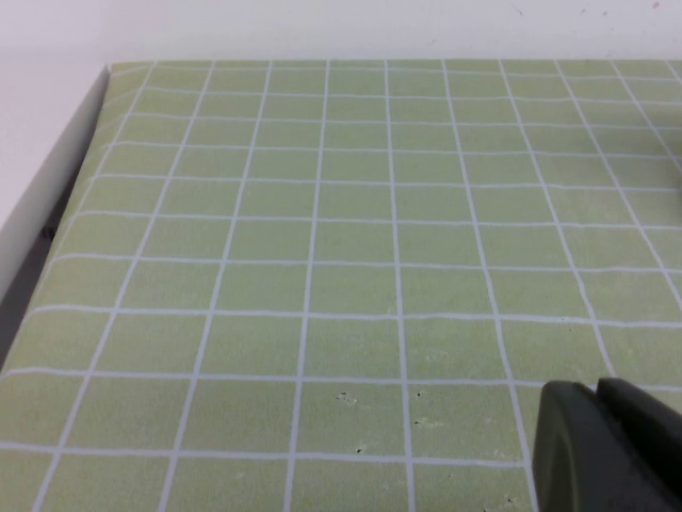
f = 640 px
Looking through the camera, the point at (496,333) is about 12 inches away.
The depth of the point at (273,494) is 10 inches.
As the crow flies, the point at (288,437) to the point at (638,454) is 8 inches.
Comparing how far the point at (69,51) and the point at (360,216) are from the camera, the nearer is the point at (360,216).
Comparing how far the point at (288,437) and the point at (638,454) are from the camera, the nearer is the point at (638,454).
